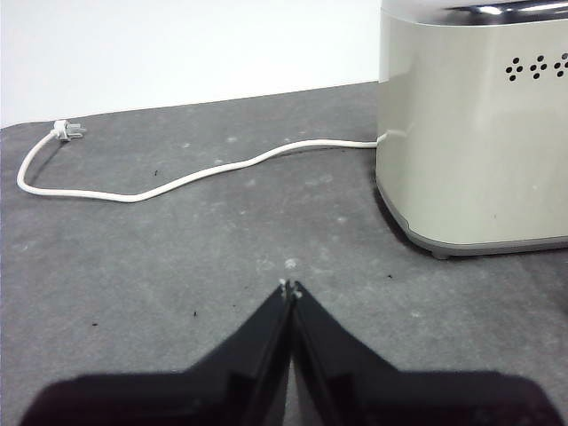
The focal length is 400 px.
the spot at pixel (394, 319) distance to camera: 27.1 cm.
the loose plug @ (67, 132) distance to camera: 61.3 cm.
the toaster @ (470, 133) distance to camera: 24.7 cm.
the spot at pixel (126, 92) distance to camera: 70.9 cm.
